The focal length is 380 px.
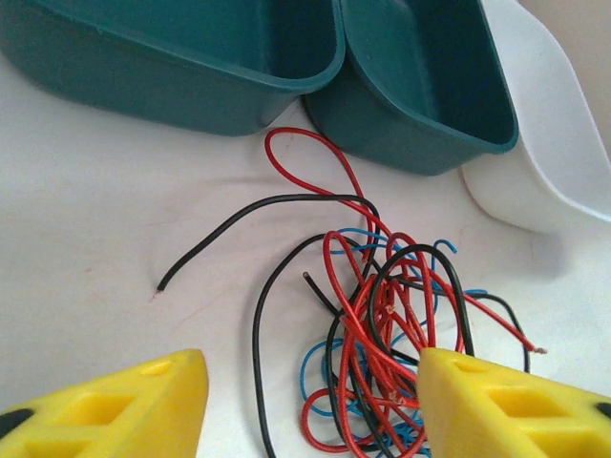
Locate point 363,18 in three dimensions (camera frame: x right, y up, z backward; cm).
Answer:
(5.1, 18.8, -33.4)

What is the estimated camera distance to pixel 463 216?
31.7 centimetres

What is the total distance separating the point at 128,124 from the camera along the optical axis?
187 millimetres

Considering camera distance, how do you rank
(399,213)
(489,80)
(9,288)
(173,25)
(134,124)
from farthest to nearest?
(489,80), (399,213), (173,25), (134,124), (9,288)

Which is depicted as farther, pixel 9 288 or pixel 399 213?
pixel 399 213

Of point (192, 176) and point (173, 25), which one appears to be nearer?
point (192, 176)

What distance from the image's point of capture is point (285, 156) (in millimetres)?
235

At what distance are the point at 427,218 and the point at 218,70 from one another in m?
0.199

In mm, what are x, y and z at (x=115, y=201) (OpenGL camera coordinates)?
(-88, 12, -171)

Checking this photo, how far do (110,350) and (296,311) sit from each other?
9.0 centimetres

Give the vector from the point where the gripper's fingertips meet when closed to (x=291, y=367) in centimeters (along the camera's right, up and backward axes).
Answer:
(-0.9, -3.6, -9.6)

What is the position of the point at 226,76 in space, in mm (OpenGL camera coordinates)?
(-32, 61, -150)

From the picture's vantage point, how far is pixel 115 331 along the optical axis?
15.4cm

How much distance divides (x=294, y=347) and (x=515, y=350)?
0.199m

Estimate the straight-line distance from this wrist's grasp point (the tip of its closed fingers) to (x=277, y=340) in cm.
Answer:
10.1

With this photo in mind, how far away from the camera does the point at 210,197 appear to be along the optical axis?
198 millimetres

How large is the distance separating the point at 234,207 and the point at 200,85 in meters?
0.067

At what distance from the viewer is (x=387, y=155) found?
25.6 centimetres

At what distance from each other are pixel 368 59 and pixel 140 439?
1.056 feet

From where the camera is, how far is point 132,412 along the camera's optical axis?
63 mm

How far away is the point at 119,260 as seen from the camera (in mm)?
164

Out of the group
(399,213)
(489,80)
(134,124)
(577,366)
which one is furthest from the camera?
(577,366)

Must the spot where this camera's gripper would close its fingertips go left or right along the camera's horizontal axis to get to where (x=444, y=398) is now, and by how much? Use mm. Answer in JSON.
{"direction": "right", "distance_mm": 27}

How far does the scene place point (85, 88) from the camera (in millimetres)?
161

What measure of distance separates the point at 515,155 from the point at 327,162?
14.6 centimetres

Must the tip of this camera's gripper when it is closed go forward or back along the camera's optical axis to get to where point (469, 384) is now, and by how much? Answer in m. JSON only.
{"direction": "back", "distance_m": 0.023}
